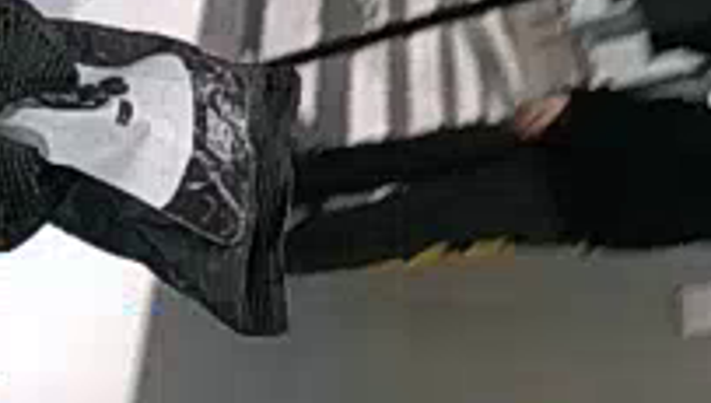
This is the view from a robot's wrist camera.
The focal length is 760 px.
In camera coordinates, point (506, 278) has a depth of two hundred forty centimetres.
Of the two, point (495, 183) and point (366, 299), the farther is point (366, 299).
The distance of point (390, 106) from point (443, 341) is about one hundred sixty-one centimetres.
